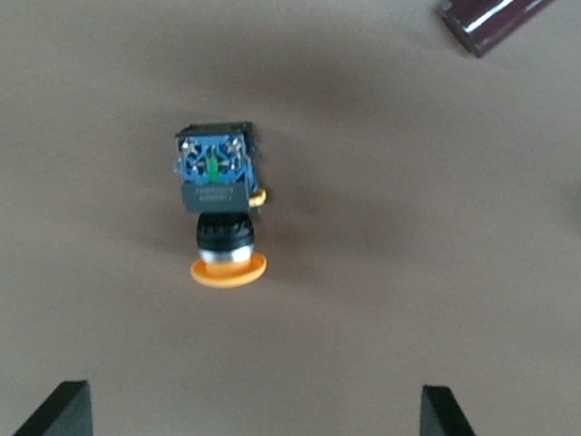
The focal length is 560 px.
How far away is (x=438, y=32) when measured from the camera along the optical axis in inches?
10.16

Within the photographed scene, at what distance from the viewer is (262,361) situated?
33.7 cm

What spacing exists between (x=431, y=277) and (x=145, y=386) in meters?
0.186

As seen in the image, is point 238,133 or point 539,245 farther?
point 539,245

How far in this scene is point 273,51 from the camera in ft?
0.877

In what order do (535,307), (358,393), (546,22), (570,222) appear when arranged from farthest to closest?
(358,393)
(535,307)
(570,222)
(546,22)

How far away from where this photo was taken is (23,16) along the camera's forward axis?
10.62 inches

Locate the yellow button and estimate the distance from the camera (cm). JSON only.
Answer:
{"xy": [219, 207], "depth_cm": 27.1}

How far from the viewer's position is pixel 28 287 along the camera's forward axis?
1.082ft

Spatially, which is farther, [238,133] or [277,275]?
[277,275]

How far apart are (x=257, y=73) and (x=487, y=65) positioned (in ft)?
0.363

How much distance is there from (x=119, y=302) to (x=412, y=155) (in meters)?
0.186

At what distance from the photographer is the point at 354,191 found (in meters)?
0.292

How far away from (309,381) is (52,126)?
0.672ft

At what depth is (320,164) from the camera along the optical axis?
0.288 m

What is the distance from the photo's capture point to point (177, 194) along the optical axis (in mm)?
301

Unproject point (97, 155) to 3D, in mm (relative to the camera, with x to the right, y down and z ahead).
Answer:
(-101, -33, 295)

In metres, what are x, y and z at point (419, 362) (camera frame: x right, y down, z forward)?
(0.075, 0.084, 0.330)
